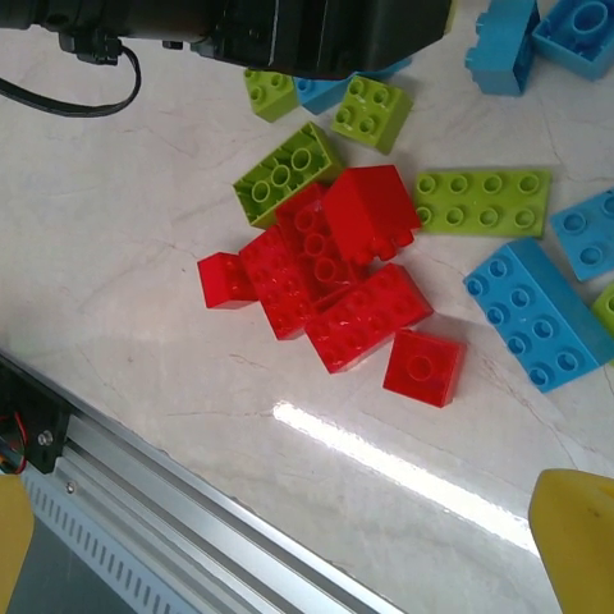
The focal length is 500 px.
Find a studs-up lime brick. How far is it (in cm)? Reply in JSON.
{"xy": [371, 115], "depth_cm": 27.1}
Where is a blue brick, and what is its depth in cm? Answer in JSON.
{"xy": [559, 342], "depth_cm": 21.1}
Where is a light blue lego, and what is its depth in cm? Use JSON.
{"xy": [581, 35], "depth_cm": 21.2}
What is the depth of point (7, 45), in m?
0.518
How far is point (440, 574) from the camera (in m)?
0.263
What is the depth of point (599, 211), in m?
0.211
